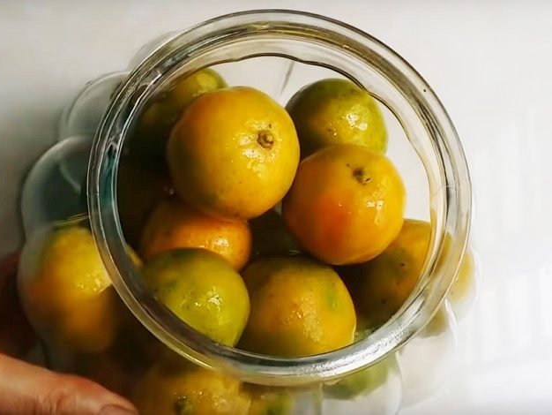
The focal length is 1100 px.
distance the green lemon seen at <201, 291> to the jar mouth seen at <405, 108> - 9.6 cm
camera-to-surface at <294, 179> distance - 32.1 cm
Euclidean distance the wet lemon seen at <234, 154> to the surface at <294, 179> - 2.4 cm
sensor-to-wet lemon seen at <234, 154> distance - 30.6 cm
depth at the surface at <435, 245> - 33.2 cm
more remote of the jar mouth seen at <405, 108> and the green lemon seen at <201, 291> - the jar mouth
